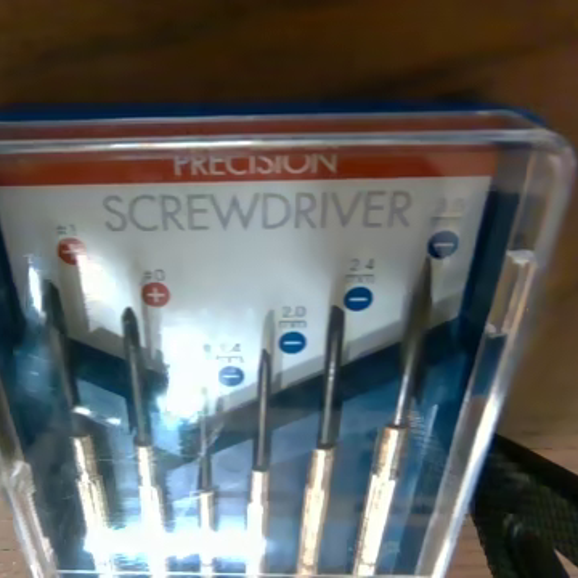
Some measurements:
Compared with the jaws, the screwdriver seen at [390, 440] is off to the right.
